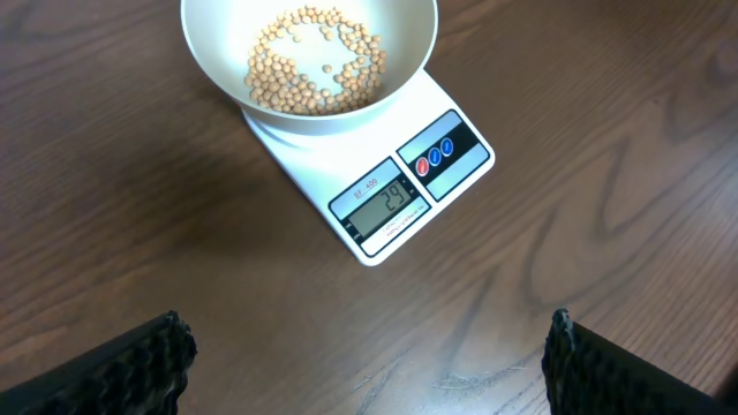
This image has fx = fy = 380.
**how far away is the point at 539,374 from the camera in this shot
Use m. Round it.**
Approx. 0.29 metres.

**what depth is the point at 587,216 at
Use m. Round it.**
Approx. 0.33 metres.

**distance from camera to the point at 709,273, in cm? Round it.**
Approx. 33 centimetres.

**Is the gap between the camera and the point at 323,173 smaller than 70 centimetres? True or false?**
True.

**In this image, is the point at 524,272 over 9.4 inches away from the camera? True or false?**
True.

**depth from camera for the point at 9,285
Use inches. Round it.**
Approx. 11 inches.

